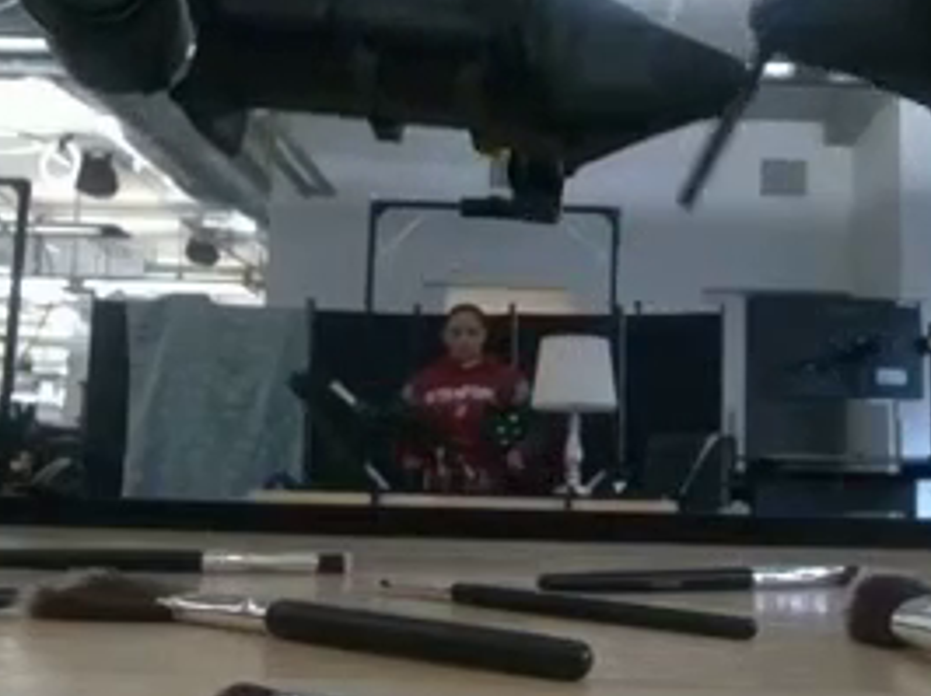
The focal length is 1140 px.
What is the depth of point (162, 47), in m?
0.444
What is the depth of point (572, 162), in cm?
46.3
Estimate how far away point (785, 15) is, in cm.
43.7
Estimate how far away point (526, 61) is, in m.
0.432
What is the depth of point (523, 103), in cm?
45.1
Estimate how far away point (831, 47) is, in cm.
44.4
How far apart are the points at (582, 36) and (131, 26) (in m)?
0.167
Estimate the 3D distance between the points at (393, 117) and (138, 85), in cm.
10.8
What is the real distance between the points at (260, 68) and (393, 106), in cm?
5.3
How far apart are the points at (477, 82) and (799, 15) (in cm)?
12.4
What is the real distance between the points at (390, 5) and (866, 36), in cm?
17.7
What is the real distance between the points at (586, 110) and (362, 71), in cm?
8.5
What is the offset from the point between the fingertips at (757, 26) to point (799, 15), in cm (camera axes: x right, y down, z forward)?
1.3, 0.3, -2.3
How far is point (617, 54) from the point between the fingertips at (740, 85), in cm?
5.1
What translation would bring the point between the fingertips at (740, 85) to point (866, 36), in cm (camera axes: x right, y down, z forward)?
4.3, -1.2, -2.6
